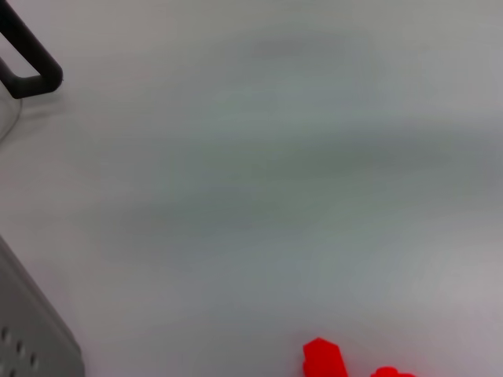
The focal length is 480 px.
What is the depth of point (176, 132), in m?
0.34
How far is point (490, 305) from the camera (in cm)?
22.2
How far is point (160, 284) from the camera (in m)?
0.25
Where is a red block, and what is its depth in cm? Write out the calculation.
Position in the image: (324, 360)
Edges: (303, 357), (342, 357)
Span in the image = 342 - 303 = 39 px
Actual span ~ 1.6 cm
Distance from the camera = focal length * actual span / span in the image = 480 * 1.6 / 39 = 19.7 cm
